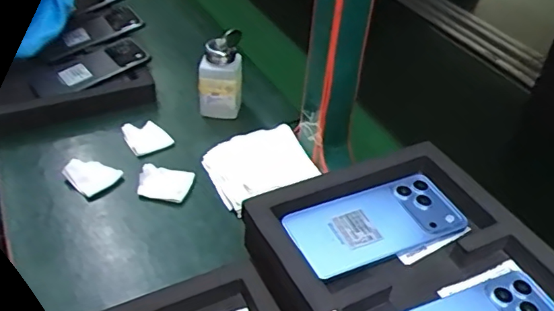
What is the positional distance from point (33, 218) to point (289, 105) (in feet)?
1.189

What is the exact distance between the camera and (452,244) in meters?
0.470

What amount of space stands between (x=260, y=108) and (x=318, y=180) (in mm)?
265

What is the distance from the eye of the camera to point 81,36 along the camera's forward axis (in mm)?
738

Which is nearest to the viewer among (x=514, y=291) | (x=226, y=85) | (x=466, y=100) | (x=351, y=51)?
(x=514, y=291)

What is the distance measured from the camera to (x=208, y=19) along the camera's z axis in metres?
1.002

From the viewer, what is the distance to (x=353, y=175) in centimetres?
49.9

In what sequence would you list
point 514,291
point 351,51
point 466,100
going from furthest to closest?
point 466,100 > point 351,51 > point 514,291

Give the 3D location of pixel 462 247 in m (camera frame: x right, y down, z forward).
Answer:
(0.165, 0.082, 0.463)

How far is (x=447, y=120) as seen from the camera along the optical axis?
87.3 cm

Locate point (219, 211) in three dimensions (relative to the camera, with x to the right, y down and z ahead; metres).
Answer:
(-0.064, 0.062, 0.577)

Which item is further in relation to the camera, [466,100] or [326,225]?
[466,100]

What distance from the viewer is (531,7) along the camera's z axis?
1581 mm

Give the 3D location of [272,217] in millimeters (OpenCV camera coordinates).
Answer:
(-4, 54, 454)

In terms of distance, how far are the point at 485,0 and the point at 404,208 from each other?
4.002 ft

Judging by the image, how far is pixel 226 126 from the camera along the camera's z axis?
674 mm

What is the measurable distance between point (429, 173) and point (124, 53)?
447 millimetres

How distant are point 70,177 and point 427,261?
1.276ft

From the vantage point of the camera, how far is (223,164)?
2.073 ft

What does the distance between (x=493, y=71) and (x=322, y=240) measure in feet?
1.726

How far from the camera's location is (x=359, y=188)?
499 mm

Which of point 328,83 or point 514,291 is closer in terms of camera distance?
point 514,291

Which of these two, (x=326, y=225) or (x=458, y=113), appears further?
(x=458, y=113)
